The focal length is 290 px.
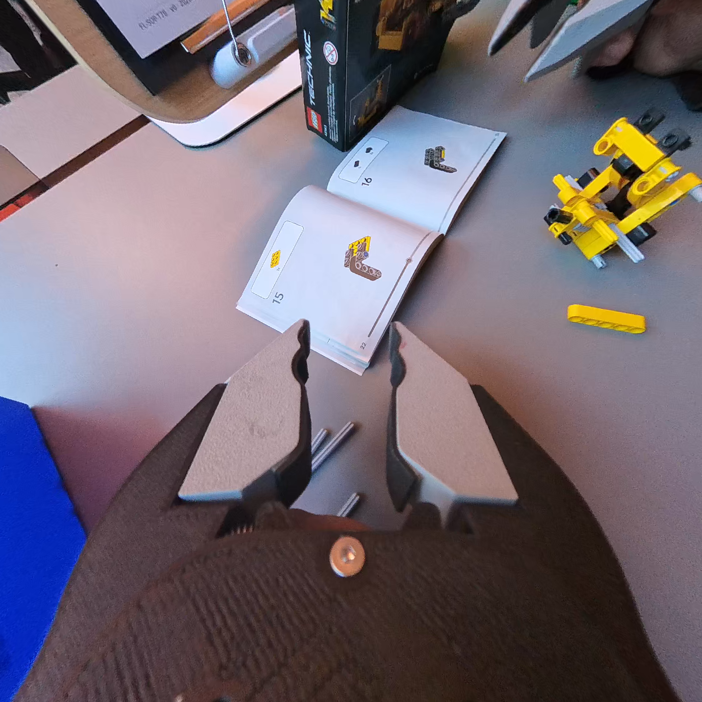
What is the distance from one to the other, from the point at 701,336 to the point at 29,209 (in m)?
0.50

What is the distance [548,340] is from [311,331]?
0.14m

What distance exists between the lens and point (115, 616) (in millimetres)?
46

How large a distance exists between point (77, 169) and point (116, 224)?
0.10 metres

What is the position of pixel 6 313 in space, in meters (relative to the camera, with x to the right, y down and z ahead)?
(-0.253, -0.028, 0.216)

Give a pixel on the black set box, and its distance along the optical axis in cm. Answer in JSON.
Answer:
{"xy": [357, 65], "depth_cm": 20.2}

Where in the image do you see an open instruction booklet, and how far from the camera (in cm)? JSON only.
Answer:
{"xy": [364, 243], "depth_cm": 18.4}

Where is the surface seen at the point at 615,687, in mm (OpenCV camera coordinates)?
(34, 43, 38)

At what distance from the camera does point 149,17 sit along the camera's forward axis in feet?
0.54

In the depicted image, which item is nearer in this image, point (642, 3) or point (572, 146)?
point (642, 3)

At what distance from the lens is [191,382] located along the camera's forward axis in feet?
0.60

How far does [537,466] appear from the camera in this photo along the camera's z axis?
6.9 centimetres

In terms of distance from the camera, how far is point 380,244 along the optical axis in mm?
181

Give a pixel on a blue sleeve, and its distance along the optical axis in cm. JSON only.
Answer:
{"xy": [30, 531], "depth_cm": 12.9}

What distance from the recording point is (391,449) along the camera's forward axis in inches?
2.89

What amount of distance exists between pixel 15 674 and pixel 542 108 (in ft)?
1.45

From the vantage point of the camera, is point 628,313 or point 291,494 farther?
point 628,313

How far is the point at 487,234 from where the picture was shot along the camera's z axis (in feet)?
0.68

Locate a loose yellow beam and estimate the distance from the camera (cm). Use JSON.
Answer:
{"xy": [605, 319], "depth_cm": 16.9}

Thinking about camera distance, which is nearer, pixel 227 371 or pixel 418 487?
pixel 418 487

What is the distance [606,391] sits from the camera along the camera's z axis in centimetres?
16.2
